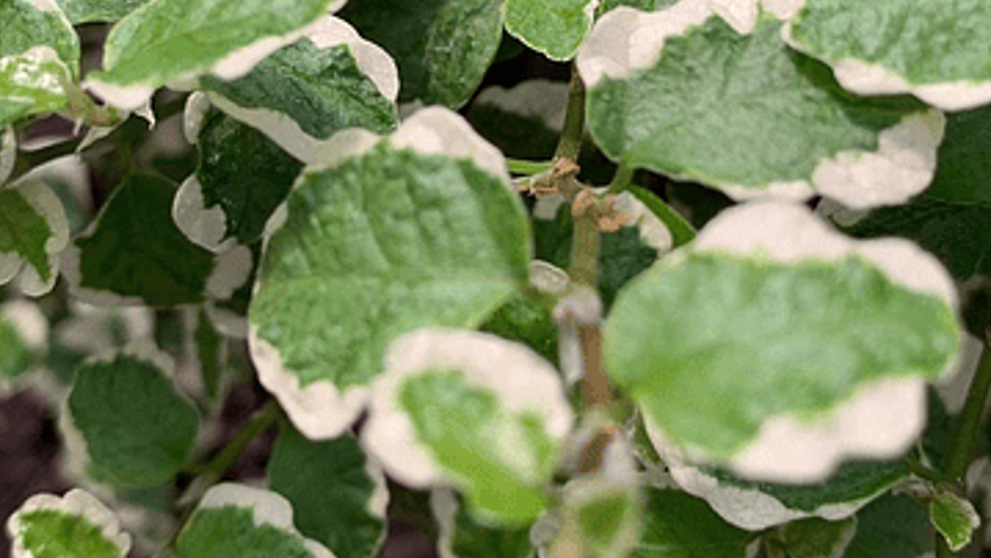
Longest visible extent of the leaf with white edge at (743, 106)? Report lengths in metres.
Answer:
0.025
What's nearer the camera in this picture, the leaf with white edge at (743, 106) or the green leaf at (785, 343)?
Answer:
green leaf
